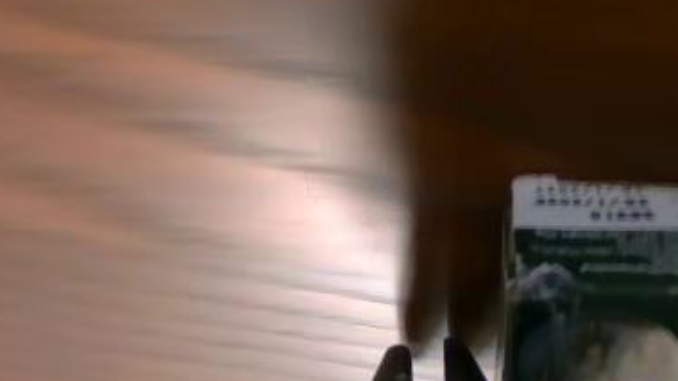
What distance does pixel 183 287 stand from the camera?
105 mm

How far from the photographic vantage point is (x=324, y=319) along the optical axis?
102 mm

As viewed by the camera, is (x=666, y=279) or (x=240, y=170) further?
(x=240, y=170)

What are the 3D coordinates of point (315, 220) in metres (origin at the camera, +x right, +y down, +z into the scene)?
(-0.003, 0.005, 0.092)

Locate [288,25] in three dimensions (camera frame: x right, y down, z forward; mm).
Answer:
(-6, -21, 77)

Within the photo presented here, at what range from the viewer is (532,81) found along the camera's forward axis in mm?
72

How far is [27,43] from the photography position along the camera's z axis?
8.8cm

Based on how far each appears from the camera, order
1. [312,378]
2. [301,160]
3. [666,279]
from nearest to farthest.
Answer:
[666,279], [301,160], [312,378]

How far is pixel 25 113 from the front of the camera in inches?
3.71

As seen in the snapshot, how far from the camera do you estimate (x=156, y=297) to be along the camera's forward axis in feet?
0.355

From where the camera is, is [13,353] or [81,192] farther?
[13,353]

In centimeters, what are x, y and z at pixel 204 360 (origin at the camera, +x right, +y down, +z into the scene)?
(-2.5, 3.2, 11.4)

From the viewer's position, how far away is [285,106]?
0.083 metres

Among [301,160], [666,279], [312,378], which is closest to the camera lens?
[666,279]

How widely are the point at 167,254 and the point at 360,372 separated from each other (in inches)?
1.56

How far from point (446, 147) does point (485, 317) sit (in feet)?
0.103

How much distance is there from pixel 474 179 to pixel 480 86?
0.046 ft

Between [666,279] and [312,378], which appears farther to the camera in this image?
[312,378]

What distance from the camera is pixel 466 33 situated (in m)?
0.072

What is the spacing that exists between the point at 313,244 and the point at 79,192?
39 millimetres

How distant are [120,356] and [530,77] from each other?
9.4cm

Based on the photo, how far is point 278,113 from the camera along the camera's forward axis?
0.275ft
